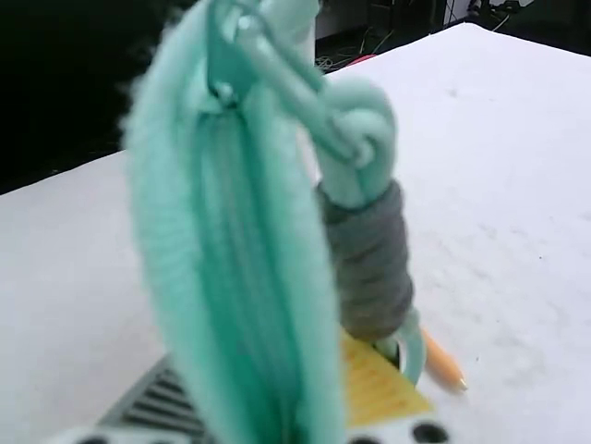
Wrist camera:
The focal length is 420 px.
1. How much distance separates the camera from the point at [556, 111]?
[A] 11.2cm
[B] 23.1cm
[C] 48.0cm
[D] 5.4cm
C
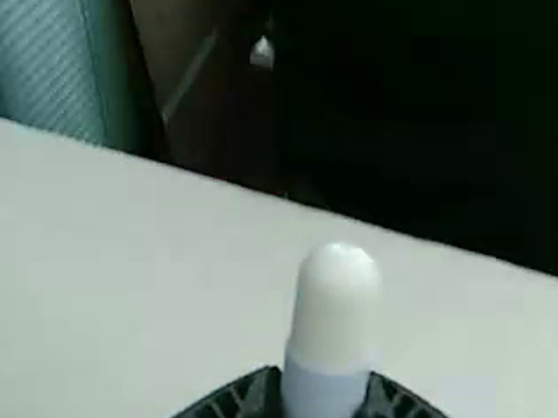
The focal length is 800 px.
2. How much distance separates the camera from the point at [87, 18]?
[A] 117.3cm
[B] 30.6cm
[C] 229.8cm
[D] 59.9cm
A
